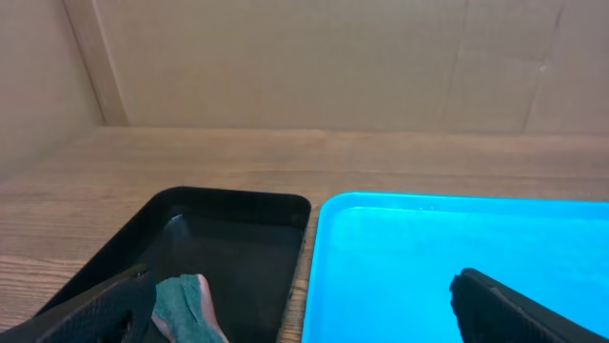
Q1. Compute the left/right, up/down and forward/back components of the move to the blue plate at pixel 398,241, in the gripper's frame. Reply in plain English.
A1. In the gripper frame, the offset from the fingertips to the blue plate at pixel 398,241 is 10.1 centimeters to the right, 14.3 centimeters down and 19.9 centimeters forward.

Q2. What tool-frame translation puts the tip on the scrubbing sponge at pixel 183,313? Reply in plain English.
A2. To land the fingertips on the scrubbing sponge at pixel 183,313, translate the gripper 9.6 centimeters to the left, 13.3 centimeters down and 9.7 centimeters forward.

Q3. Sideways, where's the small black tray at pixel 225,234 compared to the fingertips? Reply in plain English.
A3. Measured left/right from the fingertips, the small black tray at pixel 225,234 sits 9.3 centimeters to the left.

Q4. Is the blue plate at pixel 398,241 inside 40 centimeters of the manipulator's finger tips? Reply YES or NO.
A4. YES.

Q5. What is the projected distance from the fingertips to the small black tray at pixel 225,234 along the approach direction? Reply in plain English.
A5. Looking down the gripper's axis, the fingertips are behind the small black tray at pixel 225,234 by 21.8 centimeters.

